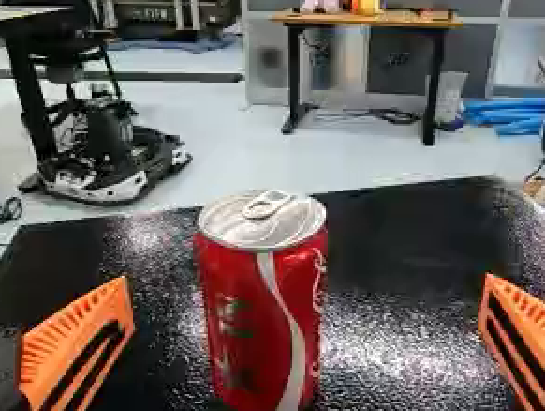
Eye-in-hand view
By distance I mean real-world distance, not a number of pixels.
<question>How far would I have to move to get from the spot at x=231, y=102 to the spot at x=216, y=27 in a straight line? No need to be exact. Tell me briefly.</question>
<answer>Just about 9 feet.</answer>
<question>Roughly how much farther back than the spot at x=278, y=166 is the spot at x=216, y=27? No need to be exact. Tell me briefly.</question>
<answer>Approximately 11 feet.</answer>
<question>Where along the depth axis is the spot at x=427, y=137, counting from the camera? No need to be exact. Tell me briefly.</question>
<answer>Roughly 9 feet.</answer>
<question>Can you tell if the spot at x=21, y=49 is more than 10 feet away from the camera?</question>
<answer>nope</answer>
<question>How far from the camera would you say the spot at x=231, y=102 is? No need to be exact. Tell me briefly.</question>
<answer>Around 11 feet.</answer>
<question>Depth of the spot at x=504, y=162 from the viewer? No need to be exact. Tell me briefly.</question>
<answer>8 feet.</answer>
